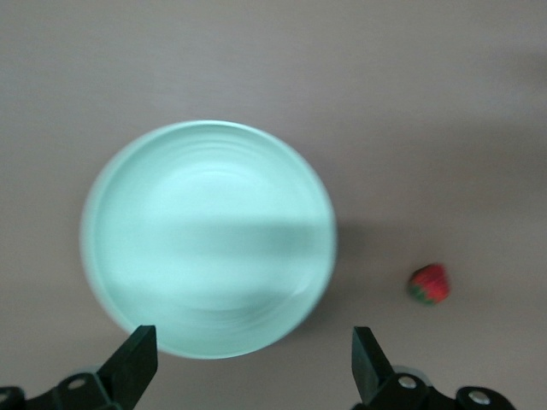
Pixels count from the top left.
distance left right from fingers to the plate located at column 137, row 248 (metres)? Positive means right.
-0.109

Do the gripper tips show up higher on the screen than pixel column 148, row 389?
yes

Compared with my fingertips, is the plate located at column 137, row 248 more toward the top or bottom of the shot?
top

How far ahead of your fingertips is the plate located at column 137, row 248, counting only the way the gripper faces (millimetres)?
120

